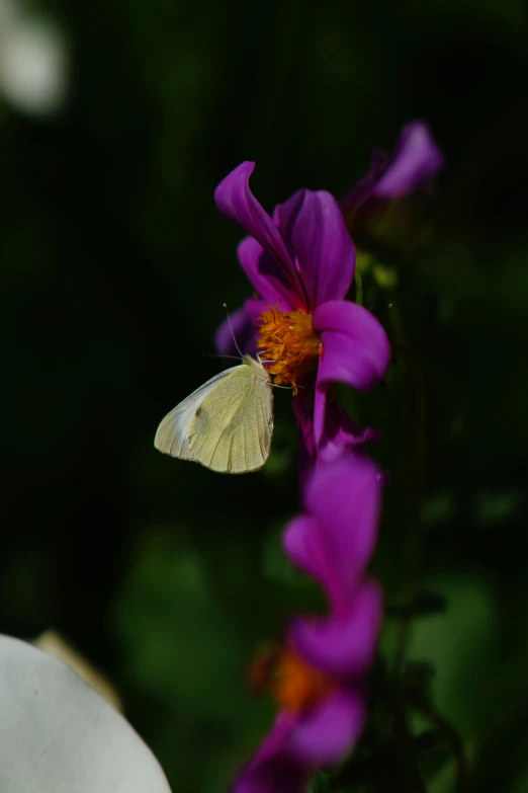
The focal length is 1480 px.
the purple flower at (301, 294) camera range (millimetres): 311
the pale yellow butterfly at (224, 421) camera range (millimetres): 340
the point at (216, 269) camera range (millimetres): 488
the point at (84, 402) camera range (millimetres): 483
the point at (451, 463) camera range (millimetres): 388
